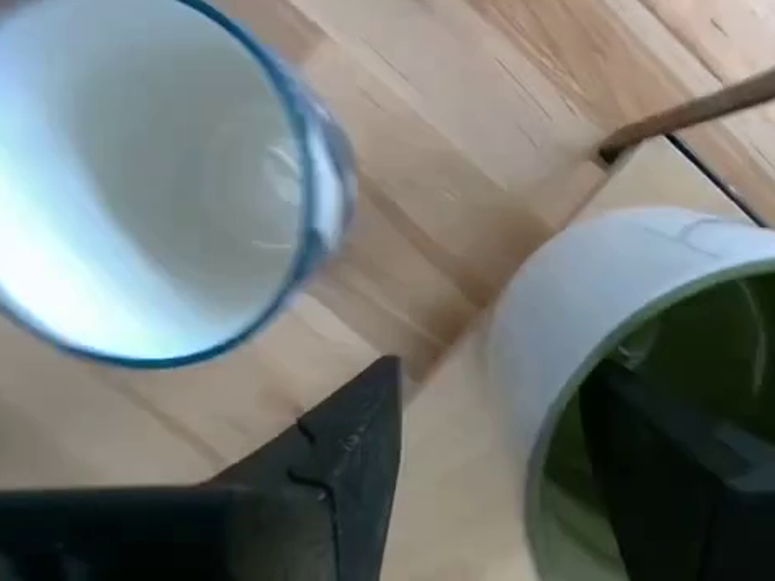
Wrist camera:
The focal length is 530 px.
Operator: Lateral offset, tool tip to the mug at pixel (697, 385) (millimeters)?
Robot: right by 69 millimeters
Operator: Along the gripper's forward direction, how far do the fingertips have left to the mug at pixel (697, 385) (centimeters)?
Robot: around 5.1 centimeters
